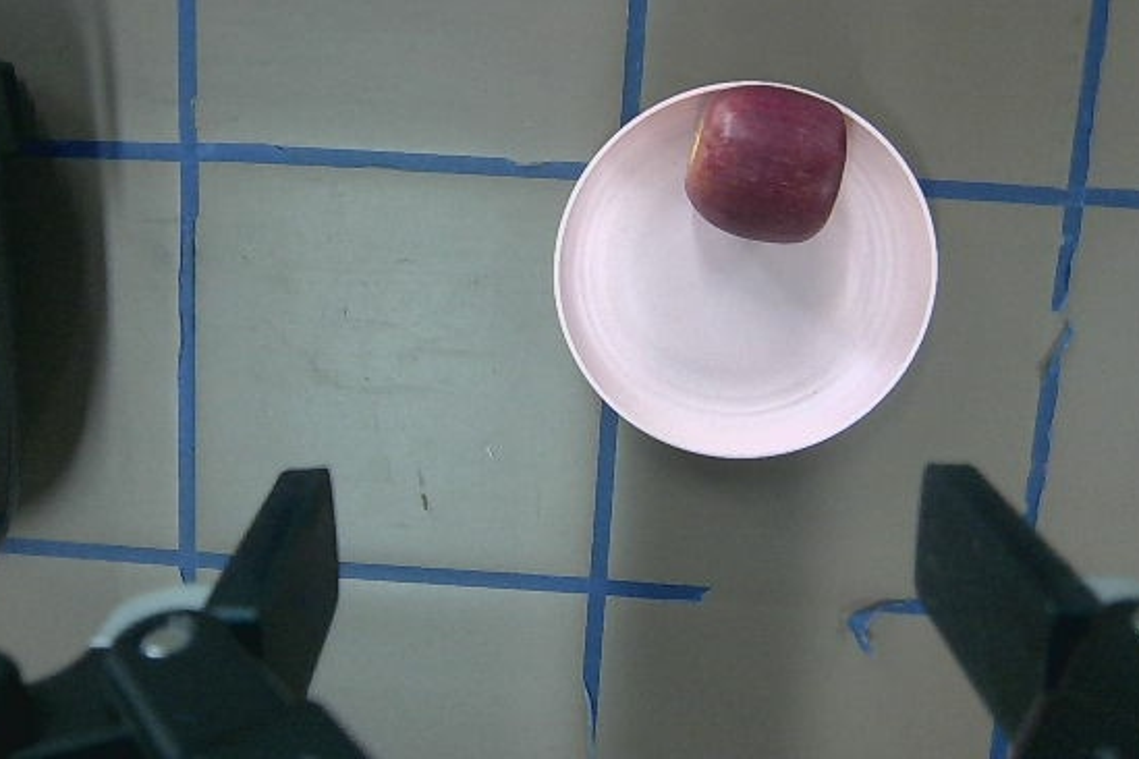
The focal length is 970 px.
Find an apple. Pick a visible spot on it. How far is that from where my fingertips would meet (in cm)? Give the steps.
Where the fingertips would meet: at (624, 493), depth ~ 15.9 cm
Apple: at (766, 169), depth ~ 44.2 cm
Ahead = object depth - fingertip depth = 44.2 - 15.9 = 28.3 cm
Right of the fingertips ~ 8.5 cm
Down from the fingertips ~ -7.9 cm
Straight-line distance = sqrt(ahead**2 + right**2 + down**2) = sqrt(28.3**2 + 8.5**2 + (-7.9)**2) = 30.6 cm
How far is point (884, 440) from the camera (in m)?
0.542
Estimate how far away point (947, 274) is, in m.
0.527
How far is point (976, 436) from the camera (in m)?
0.540
